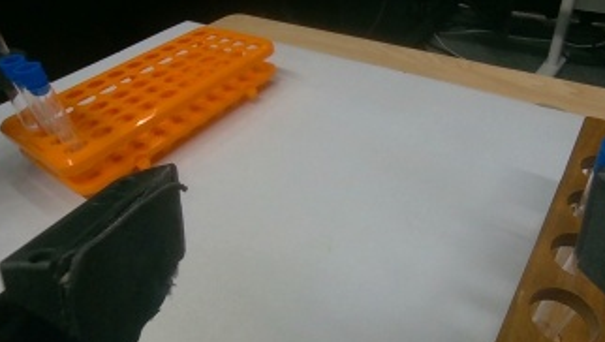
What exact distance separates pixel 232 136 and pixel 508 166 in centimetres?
25.2

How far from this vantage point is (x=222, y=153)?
1.263 feet

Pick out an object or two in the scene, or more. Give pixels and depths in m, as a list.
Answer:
- brown wooden tube rack (560,307): 0.147 m

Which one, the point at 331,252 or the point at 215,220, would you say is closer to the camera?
the point at 331,252

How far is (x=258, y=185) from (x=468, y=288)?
18.1 centimetres

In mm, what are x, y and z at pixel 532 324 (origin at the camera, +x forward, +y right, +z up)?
(138, 81, -54)

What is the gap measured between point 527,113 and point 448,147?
0.09 m

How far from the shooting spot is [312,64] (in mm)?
495

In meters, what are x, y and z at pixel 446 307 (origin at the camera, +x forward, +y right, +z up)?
(0.238, 0.086, -0.081)

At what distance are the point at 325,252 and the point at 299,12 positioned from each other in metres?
1.52

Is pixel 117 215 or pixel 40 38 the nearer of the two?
pixel 117 215

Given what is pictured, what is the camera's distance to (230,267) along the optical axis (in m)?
0.28

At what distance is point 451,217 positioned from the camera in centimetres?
28.8

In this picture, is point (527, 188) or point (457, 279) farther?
point (527, 188)

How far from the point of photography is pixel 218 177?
359 mm

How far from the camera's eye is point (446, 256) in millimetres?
264

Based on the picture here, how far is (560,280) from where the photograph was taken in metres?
0.15

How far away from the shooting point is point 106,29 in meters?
1.17
